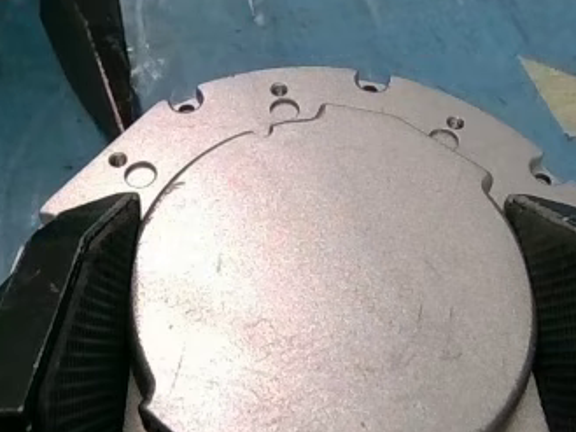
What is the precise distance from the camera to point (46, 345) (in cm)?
6.7

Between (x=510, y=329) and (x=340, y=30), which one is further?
(x=340, y=30)

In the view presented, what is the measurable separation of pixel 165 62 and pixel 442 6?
0.261 feet

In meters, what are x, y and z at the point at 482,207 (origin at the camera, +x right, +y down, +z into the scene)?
(0.027, -0.001, 0.100)

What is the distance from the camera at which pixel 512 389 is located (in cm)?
8.6

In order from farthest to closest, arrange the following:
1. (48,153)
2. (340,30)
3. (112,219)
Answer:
(340,30), (48,153), (112,219)

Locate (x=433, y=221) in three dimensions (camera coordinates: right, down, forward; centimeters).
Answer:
(2.0, 0.1, 9.8)

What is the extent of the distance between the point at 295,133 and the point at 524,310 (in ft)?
0.13

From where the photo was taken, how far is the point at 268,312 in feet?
0.29

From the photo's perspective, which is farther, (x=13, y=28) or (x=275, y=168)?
(x=13, y=28)

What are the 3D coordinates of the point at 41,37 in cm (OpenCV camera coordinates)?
(-6.5, -4.7, 17.5)

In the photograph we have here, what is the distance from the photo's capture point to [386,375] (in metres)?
0.09

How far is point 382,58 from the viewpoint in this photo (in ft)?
0.59

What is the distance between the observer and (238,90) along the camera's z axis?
11.4cm

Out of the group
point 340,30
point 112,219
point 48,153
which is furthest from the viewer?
point 340,30

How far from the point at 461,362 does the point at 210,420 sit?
0.100ft

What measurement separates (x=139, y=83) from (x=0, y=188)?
4.3 cm

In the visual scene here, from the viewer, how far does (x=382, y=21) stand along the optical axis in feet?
0.61

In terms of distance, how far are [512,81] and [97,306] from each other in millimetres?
137

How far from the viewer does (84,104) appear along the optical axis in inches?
6.14

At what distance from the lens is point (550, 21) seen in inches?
7.63

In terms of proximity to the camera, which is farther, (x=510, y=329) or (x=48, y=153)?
(x=48, y=153)

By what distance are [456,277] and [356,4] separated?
118mm
